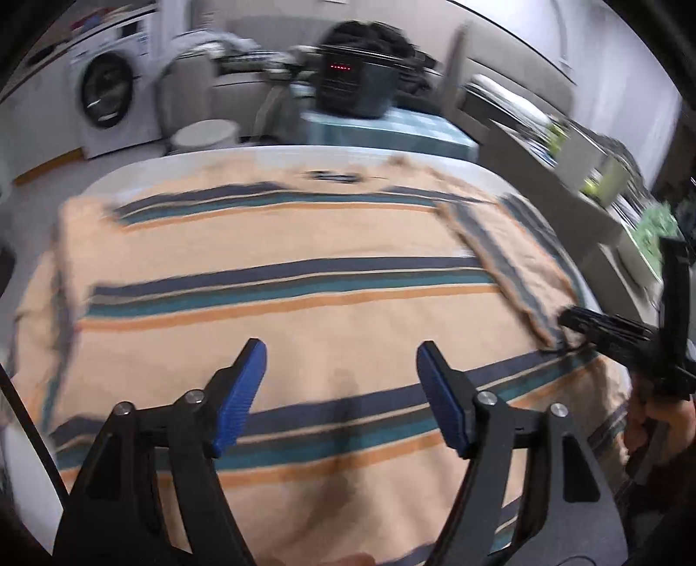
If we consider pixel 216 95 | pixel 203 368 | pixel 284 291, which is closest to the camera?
pixel 203 368

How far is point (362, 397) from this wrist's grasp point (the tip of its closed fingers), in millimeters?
57

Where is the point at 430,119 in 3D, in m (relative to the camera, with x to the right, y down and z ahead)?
(0.368, -0.623, 0.898)

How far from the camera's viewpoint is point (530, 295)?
0.236 meters

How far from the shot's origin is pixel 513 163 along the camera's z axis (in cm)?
54.6

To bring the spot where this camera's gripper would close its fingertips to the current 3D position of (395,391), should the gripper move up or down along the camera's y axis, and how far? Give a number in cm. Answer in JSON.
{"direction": "down", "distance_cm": 4.6}

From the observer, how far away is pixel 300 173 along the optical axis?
0.299 meters

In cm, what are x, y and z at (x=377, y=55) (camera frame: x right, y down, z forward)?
(11.0, -63.8, 57.6)

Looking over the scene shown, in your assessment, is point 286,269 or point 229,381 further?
point 286,269

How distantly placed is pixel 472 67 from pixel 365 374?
2731 millimetres

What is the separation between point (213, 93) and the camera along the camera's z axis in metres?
0.988

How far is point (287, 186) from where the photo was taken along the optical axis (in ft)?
0.912

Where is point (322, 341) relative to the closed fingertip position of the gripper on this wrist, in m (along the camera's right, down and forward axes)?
(-0.012, 0.013, 0.051)

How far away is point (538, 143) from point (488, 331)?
77.0cm

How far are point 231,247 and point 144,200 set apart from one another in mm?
145

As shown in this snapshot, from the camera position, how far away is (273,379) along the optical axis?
0.157 meters

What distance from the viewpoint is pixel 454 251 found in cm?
26.2

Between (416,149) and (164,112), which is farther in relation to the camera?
(164,112)

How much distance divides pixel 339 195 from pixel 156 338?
22.8 centimetres

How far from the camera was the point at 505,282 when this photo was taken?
0.237 m

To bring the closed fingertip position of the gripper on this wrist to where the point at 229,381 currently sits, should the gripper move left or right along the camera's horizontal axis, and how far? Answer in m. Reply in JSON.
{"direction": "left", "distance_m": 0.037}

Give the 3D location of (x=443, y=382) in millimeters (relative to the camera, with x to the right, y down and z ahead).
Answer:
(36, 38, 81)

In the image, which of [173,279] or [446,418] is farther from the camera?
[173,279]

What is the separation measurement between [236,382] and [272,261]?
0.480 feet

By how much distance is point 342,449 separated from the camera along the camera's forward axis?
0.444ft

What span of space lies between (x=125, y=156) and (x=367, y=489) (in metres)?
1.955

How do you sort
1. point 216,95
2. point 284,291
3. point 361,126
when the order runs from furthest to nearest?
point 216,95 → point 361,126 → point 284,291
